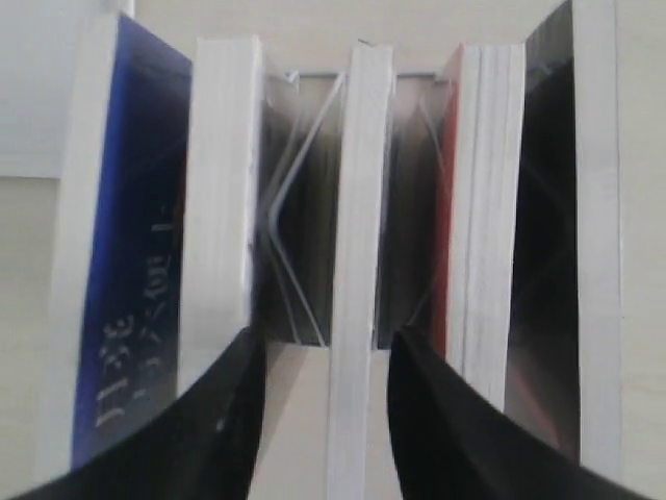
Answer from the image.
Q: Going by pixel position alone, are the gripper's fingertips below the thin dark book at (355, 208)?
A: Yes.
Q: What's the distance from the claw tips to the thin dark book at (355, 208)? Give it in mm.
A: 42 millimeters.
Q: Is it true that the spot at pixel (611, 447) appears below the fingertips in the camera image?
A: Yes.
